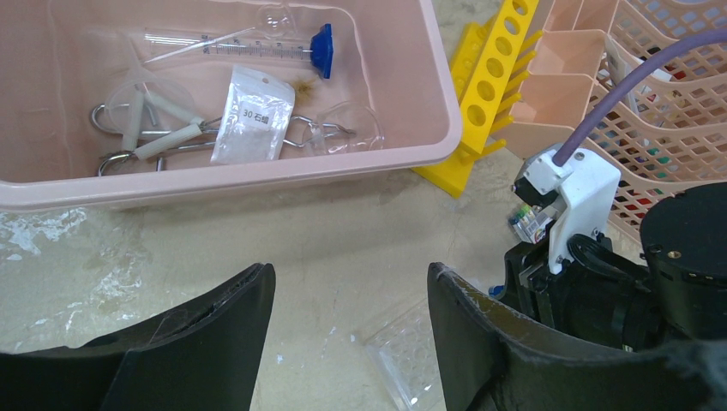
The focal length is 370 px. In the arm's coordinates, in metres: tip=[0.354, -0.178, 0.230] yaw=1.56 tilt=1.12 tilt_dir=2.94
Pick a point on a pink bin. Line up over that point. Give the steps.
Pink bin: at (62, 60)
Spot straight below the gripper: (276, 290)
Gap right in the image ≈ -0.181 m
Gap up in the image ≈ 0.171 m
Image right, in the arm's axes = (cos(yaw), sin(yaw)) = (cos(1.56), sin(1.56)) = (0.011, 1.000)
Image up, in the arm's axes = (-sin(yaw), cos(yaw)) = (-1.000, 0.011)
Move = gap right · image right + gap up · image up = -0.181 · (0.011, 1.000) + 0.171 · (-1.000, 0.011) = (-0.173, -0.179) m
Goal = tip + move = (0.354, -0.178) + (-0.173, -0.179) = (0.181, -0.357) m
Distance to move = √((-0.173)² + (-0.179)²) = 0.249 m
Lined up before moving (within 0.02 m)? 0.249 ≥ 0.02, so no
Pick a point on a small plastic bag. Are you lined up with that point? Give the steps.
Small plastic bag: at (261, 96)
Spot straight below the gripper: (276, 290)
Gap right in the image ≈ -0.030 m
Gap up in the image ≈ 0.170 m
Image right, in the arm's axes = (cos(yaw), sin(yaw)) = (cos(1.56), sin(1.56)) = (0.011, 1.000)
Image up, in the arm's axes = (-sin(yaw), cos(yaw)) = (-1.000, 0.011)
Move = gap right · image right + gap up · image up = -0.030 · (0.011, 1.000) + 0.170 · (-1.000, 0.011) = (-0.170, -0.028) m
Goal = tip + move = (0.354, -0.178) + (-0.170, -0.028) = (0.184, -0.206) m
Distance to move = √((-0.170)² + (-0.028)²) = 0.172 m
Lined up (within 0.02 m)? 0.172 ≥ 0.02, so no
